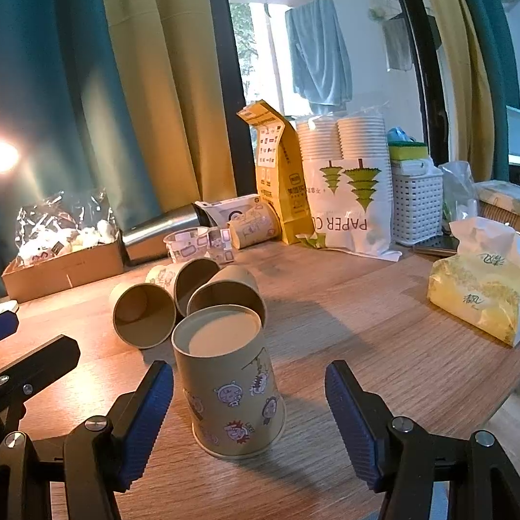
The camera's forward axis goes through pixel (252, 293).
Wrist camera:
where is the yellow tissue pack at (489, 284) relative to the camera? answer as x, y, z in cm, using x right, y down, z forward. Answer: (23.4, -0.2, 22.1)
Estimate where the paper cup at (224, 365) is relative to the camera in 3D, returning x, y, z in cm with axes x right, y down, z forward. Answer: (-1.2, 4.1, 15.0)
